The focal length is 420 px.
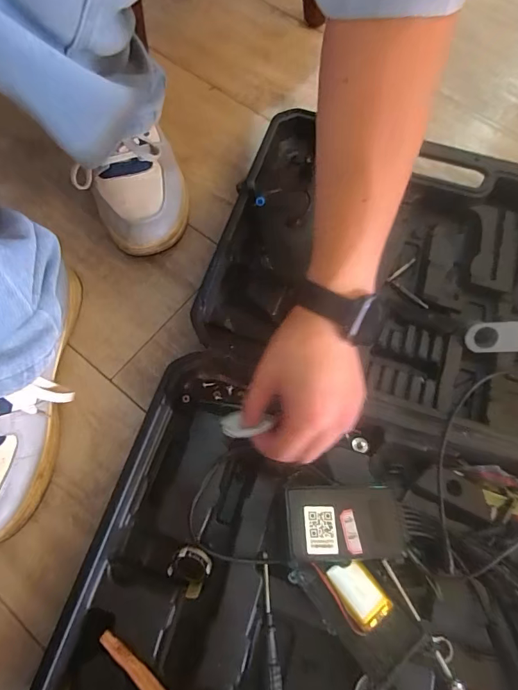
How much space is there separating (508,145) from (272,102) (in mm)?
319

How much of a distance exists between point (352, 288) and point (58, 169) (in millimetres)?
428

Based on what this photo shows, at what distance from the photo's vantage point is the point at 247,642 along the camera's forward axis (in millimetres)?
343

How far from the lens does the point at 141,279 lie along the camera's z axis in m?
0.48

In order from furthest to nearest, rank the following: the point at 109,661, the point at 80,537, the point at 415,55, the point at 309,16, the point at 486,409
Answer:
1. the point at 309,16
2. the point at 486,409
3. the point at 80,537
4. the point at 109,661
5. the point at 415,55

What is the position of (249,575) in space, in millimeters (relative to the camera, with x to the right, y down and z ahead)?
(-8, 193, 359)

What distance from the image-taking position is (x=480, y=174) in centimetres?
52.0

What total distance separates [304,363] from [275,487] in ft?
0.43

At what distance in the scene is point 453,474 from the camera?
40.6cm

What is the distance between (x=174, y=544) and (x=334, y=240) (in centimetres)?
29.6

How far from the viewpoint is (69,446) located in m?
0.41

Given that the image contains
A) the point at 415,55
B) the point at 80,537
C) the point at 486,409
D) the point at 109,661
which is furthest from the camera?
the point at 486,409

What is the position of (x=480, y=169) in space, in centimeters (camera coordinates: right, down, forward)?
(26.1, -20.8, 50.6)

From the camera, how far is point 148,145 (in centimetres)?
46.8

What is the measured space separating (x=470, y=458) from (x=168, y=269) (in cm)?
37.1

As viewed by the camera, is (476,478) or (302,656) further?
(476,478)

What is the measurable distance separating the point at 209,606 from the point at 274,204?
1.291 feet

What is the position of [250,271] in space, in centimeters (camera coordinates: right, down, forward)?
(-1.0, -8.1, 46.1)

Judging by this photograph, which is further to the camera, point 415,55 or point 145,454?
point 145,454

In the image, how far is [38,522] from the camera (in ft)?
1.28

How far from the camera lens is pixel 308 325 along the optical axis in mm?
322

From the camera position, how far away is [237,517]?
15.21 inches

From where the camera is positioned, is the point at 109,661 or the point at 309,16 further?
the point at 309,16
